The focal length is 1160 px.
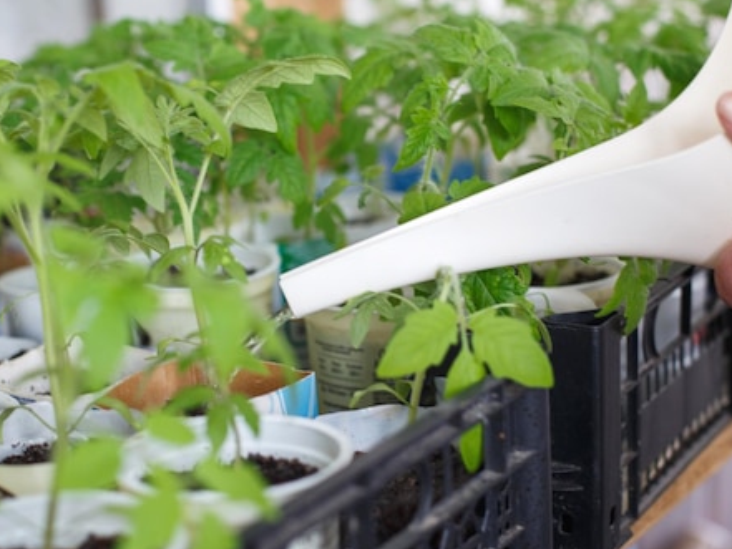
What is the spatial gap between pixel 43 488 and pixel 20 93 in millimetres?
252

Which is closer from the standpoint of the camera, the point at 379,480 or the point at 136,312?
the point at 136,312

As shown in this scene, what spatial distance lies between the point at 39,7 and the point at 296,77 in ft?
4.29

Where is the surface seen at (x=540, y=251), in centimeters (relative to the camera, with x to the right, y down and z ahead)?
(12, -2, 77)

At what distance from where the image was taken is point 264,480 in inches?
26.1

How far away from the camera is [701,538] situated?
207 centimetres

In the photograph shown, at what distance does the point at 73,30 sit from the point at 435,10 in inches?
28.7

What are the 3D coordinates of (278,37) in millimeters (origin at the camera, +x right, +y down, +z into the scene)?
(-86, -232, 1133)

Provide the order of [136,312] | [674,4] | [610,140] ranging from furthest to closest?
[674,4], [610,140], [136,312]

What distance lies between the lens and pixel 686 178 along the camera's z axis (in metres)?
0.74

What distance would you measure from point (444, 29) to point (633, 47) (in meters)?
0.35

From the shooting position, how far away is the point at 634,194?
750 mm

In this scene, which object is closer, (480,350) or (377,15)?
(480,350)

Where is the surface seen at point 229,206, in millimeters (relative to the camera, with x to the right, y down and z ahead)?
(-146, -73, 1241)

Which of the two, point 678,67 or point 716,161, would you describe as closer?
point 716,161

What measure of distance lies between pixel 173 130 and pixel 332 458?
276mm

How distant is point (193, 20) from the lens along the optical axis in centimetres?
114

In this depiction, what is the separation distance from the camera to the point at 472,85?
0.95 m

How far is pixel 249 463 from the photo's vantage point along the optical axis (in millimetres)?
688

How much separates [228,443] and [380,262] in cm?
15

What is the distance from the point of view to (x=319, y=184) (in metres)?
1.57

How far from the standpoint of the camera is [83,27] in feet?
6.84

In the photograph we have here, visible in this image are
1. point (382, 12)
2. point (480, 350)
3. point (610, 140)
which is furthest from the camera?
point (382, 12)
